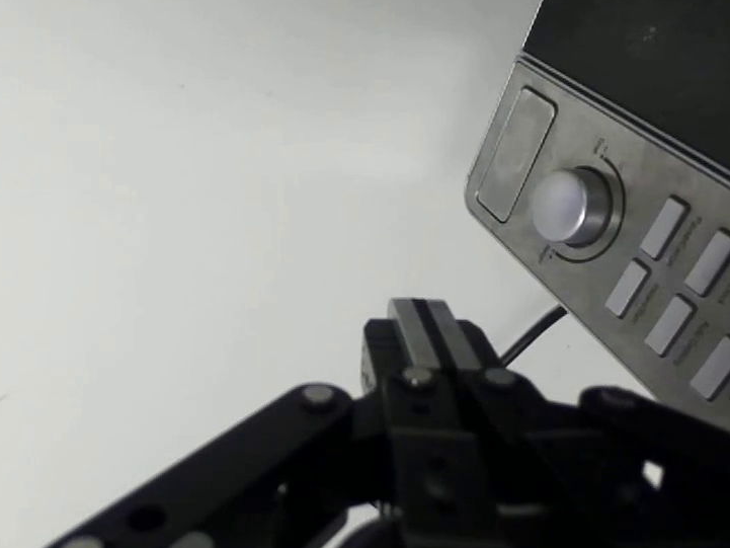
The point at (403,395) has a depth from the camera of one hundred twenty millimetres.
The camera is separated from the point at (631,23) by two hundred seventy-six millimetres.
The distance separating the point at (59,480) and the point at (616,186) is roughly three hundred thirty-six millimetres.
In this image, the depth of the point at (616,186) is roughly two hundred eighty-one millimetres.
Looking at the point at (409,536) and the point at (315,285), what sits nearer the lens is the point at (409,536).
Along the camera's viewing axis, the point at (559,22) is three hundred eight millimetres out.
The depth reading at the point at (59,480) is three hundred ninety-two millimetres.
